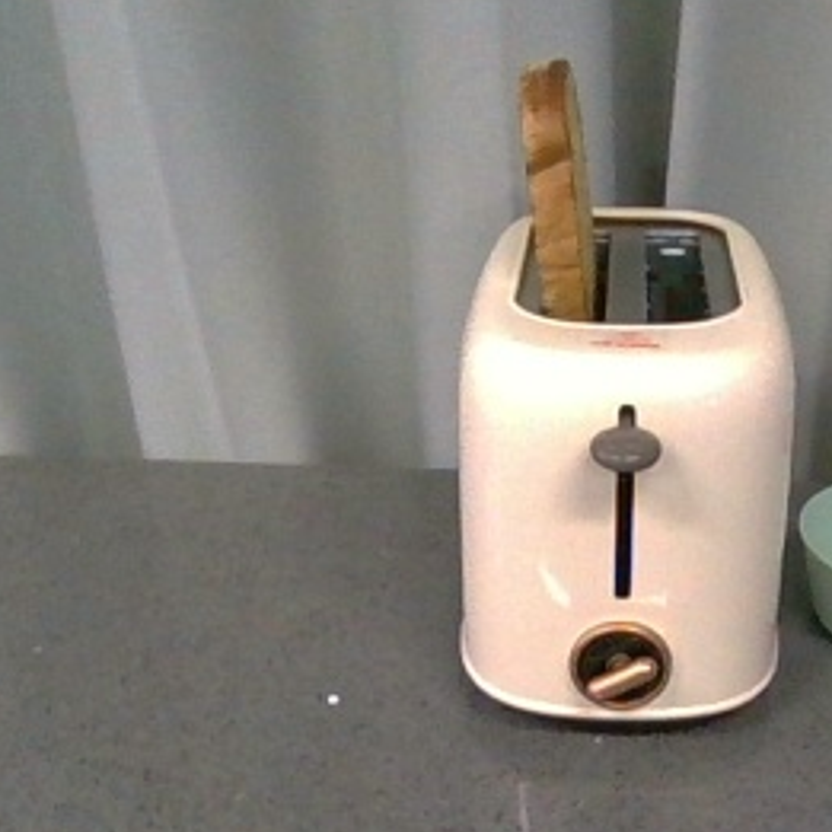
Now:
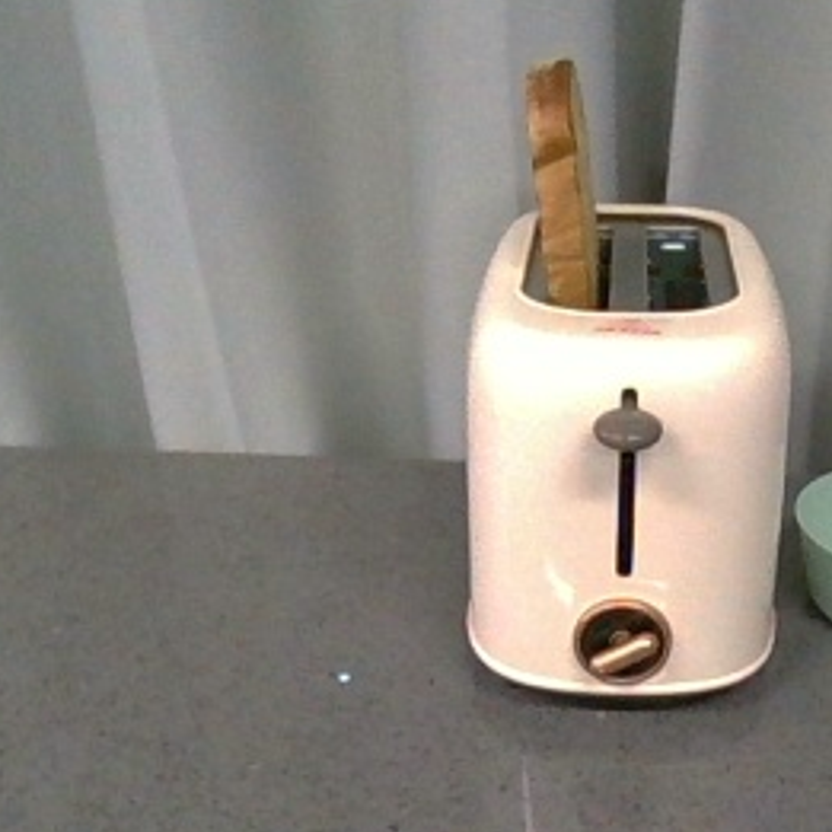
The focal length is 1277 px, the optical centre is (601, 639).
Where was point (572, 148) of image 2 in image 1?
[567, 152]
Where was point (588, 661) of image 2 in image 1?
[585, 685]
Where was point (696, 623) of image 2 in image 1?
[697, 645]
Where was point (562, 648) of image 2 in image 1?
[558, 672]
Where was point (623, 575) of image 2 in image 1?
[621, 597]
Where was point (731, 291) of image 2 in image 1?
[733, 300]
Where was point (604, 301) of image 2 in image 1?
[601, 309]
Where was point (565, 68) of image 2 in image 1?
[561, 69]
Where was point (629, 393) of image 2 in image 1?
[627, 410]
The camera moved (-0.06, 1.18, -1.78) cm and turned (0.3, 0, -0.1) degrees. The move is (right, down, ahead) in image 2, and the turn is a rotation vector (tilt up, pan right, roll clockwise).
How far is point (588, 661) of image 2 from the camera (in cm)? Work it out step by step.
In image 1: (585, 685)
Lens distortion: small
Corrected for the turn = (585, 685) rotated by (-0.3, 0, 0.1) degrees = (585, 692)
Shift in y = 692 − 661 = 31 px
Pixels from centre = 692 − 639 = 53 px
Depth = (focal length × move down − pixels from centre × move ahead) ÷ shift = (1277 × 1.18 − 53 × (-1.78)) ÷ 31 = (1506.86 − (-94.34)) ÷ 31 = 1601.2 ÷ 31 = 51.7 cm
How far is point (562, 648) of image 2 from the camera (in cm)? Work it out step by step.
In image 1: (558, 672)
Lens distortion: small
Corrected for the turn = (558, 672) rotated by (-0.3, 0, 0.1) degrees = (558, 679)
Shift in y = 679 − 648 = 31 px
Pixels from centre = 679 − 639 = 40 px
Depth = (focal length × move down − pixels from centre × move ahead) ÷ shift = (1277 × 1.18 − 40 × (-1.78)) ÷ 31 = (1506.86 − (-71.2)) ÷ 31 = 1578.06 ÷ 31 = 50.9 cm
